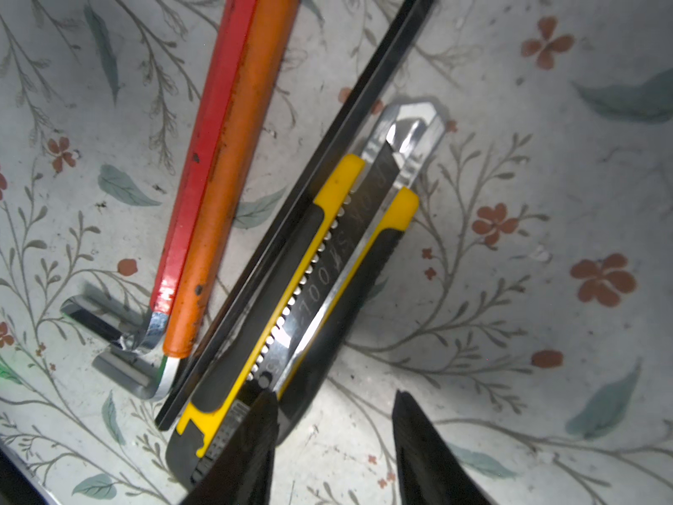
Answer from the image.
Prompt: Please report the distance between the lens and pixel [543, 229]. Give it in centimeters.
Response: 8.9 cm

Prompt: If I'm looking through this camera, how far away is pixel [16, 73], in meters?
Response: 0.122 m

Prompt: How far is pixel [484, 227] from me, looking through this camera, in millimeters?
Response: 93 mm

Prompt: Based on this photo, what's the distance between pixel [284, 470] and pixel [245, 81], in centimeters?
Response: 14.8 cm

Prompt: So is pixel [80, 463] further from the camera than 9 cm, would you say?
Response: yes

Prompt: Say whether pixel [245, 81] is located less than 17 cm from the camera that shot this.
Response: yes

